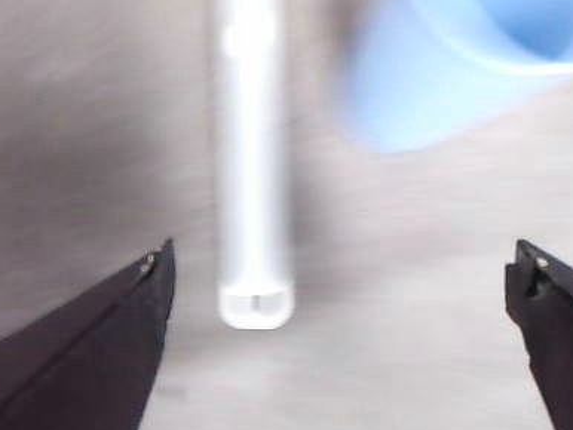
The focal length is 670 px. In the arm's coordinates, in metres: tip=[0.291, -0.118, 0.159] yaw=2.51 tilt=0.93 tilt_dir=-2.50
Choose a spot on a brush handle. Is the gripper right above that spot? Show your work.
Brush handle: pixel (254, 298)
Where the gripper would land: (201, 385)
Offset right in the picture ≈ 0.017 m
Offset up in the picture ≈ 0.034 m
Picture right, in the arm's axes = (cos(yaw), sin(yaw)) = (cos(2.51), sin(2.51)) = (-0.807, 0.590)
Picture up, in the arm's axes = (-sin(yaw), cos(yaw)) = (-0.590, -0.807)
Move = offset right · picture right + offset up · picture up = 0.017 · (-0.807, 0.590) + 0.034 · (-0.590, -0.807) = (-0.034, -0.017) m
New position = tip + move = (0.291, -0.118) + (-0.034, -0.017) = (0.257, -0.135) m
Length of the move = √((-0.034)² + (-0.017)²) = 0.038 m
Lined up (within 0.02 m)? 0.038 ≥ 0.02, so no
